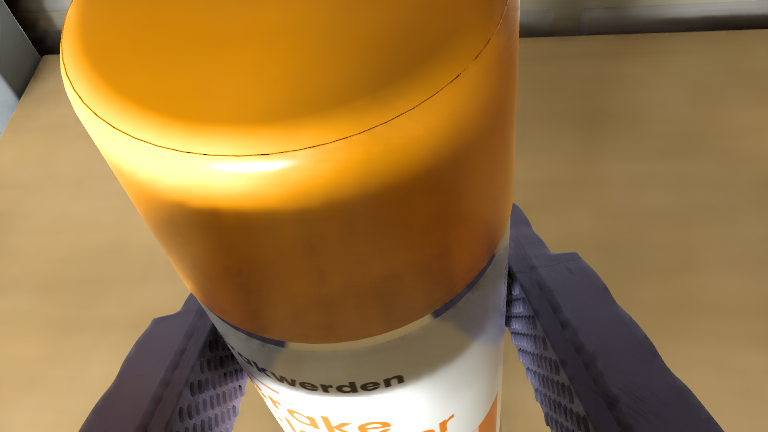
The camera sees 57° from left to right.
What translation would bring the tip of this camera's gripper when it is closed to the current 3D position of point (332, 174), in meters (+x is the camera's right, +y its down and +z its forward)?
(-0.002, -0.018, -0.127)

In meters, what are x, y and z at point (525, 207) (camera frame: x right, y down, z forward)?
(0.063, -0.004, 0.317)

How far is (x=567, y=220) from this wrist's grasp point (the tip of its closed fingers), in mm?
134

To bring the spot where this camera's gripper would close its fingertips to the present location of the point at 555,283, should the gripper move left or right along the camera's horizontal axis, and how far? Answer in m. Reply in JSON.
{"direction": "right", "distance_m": 0.039}

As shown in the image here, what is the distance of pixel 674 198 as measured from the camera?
311mm

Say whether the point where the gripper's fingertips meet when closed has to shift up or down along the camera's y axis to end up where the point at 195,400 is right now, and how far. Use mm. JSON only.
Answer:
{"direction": "down", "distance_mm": 22}

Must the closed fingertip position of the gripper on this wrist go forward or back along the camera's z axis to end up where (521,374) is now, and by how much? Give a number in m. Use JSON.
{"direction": "forward", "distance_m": 0.064}

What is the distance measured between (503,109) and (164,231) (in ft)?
0.164

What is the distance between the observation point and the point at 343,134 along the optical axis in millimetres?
79

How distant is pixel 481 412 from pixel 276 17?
115mm

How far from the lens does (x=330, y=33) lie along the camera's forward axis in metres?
0.088

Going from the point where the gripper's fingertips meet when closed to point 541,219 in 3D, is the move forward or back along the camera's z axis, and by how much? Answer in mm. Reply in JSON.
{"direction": "forward", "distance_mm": 105}

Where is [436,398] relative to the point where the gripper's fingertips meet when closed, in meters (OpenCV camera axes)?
(0.015, 0.024, -0.065)

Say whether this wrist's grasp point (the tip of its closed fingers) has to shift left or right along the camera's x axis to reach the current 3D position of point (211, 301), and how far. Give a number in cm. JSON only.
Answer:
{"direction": "left", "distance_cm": 2.4}

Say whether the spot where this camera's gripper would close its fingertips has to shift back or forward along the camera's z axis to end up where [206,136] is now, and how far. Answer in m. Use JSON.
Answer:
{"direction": "back", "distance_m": 0.128}

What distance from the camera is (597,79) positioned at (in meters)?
0.359

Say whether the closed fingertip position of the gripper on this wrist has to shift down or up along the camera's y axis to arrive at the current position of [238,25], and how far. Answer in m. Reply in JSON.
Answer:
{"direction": "up", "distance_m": 0.037}

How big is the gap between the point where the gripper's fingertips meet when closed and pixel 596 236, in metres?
0.136

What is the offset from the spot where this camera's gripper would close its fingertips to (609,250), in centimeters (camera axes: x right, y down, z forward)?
(9.9, 0.1, 9.2)

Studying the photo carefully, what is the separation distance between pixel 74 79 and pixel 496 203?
62 mm
